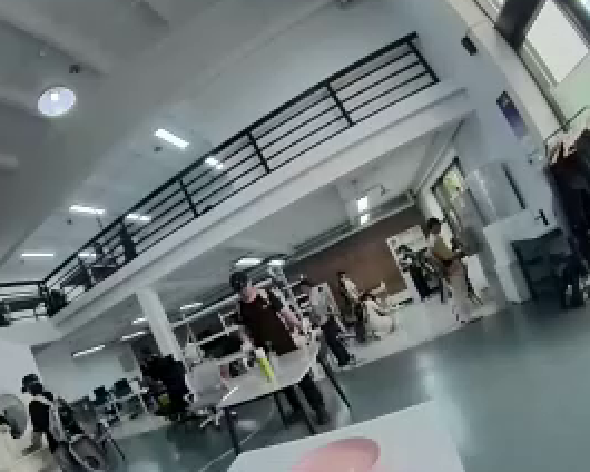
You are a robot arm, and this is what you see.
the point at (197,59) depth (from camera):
195.7 in
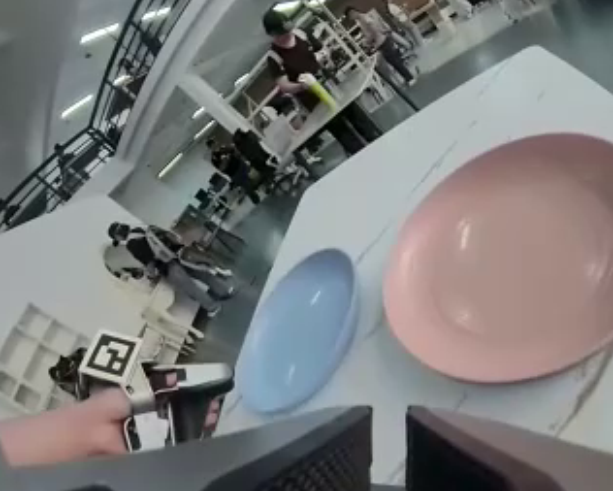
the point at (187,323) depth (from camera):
148.2 in
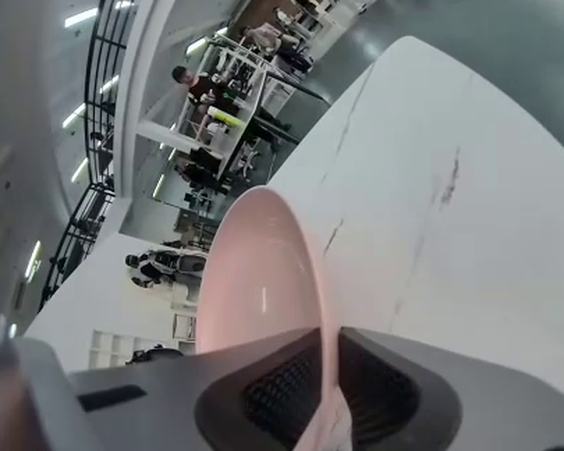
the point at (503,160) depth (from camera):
3.1 in
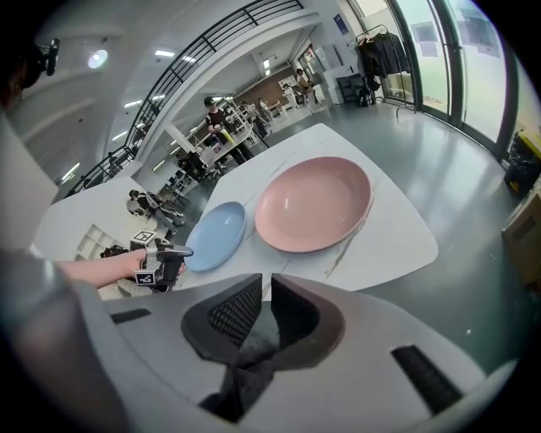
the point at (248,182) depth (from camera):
21.8 in
